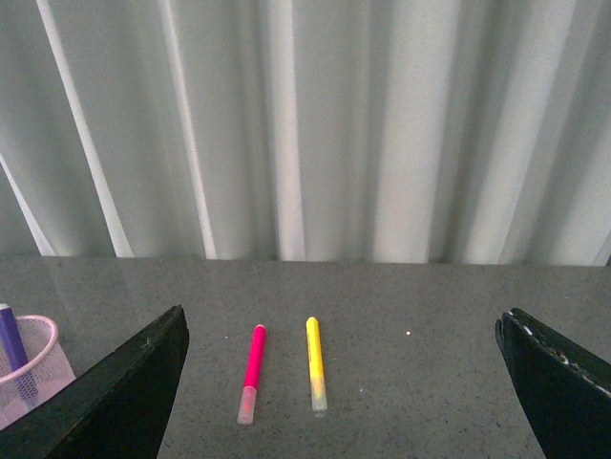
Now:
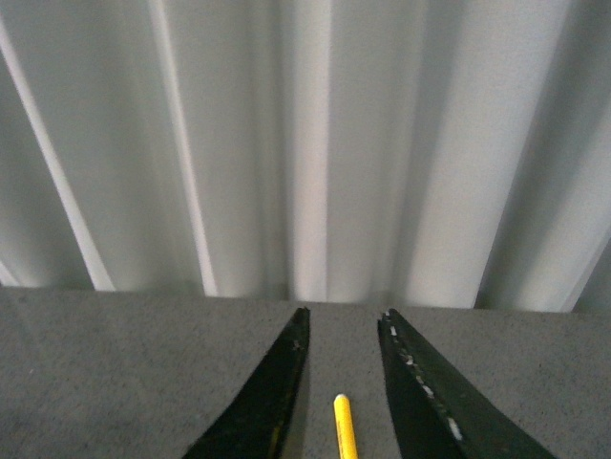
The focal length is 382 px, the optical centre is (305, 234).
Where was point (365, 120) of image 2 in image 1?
[325, 106]
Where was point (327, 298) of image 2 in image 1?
[307, 258]
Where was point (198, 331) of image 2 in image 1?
[201, 282]
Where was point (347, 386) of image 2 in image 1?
[317, 314]
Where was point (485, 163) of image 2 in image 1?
[419, 137]
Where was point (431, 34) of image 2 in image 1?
[372, 41]
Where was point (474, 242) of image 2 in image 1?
[420, 203]
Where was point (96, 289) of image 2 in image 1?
[118, 256]
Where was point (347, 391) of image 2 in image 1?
[317, 317]
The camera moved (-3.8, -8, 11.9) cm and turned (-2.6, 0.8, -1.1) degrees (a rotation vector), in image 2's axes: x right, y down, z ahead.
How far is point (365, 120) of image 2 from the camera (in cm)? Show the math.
Same point in image 1: (325, 106)
Lens distortion: small
With the camera's turn undone = (325, 106) rotated by (2.6, -0.8, 1.1) degrees = (323, 87)
Disparity in x = 323 - 365 = -42 px
Pixels from centre = 323 - 305 = 18 px
Depth = (focal length × move right - pixels from centre × move ahead) / disparity = (382 × (-3.8) - 18 × 11.9) / (-42) = (-1451.6 - 214.2) / (-42) = -1665.8 / (-42) = 39.7 cm
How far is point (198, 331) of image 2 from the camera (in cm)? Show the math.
Same point in image 1: (201, 282)
Lens distortion: small
With the camera's turn undone = (201, 282) rotated by (2.6, -0.8, 1.1) degrees = (195, 263)
Disparity in y = 263 - 331 = -68 px
Pixels from centre = 263 - 234 = 29 px
Depth = (focal length × move down - pixels from centre × move ahead) / disparity = (382 × (-8) - 29 × 11.9) / (-68) = (-3056 - 345.1) / (-68) = -3401.1 / (-68) = 50.0 cm
